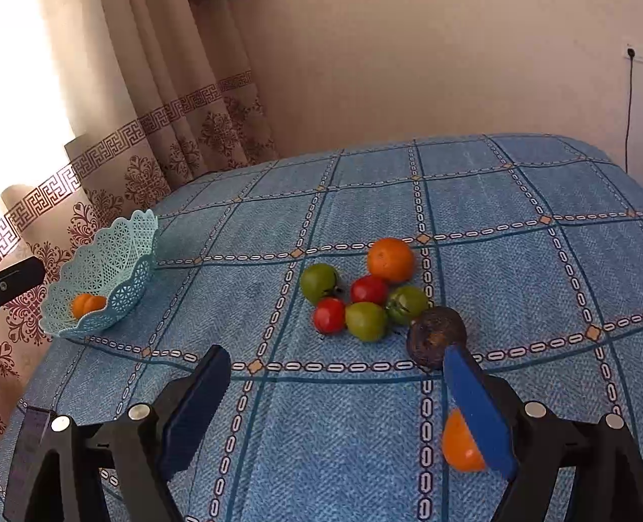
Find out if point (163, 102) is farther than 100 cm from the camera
No
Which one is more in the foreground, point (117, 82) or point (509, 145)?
Point (509, 145)
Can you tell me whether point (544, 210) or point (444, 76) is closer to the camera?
Point (544, 210)
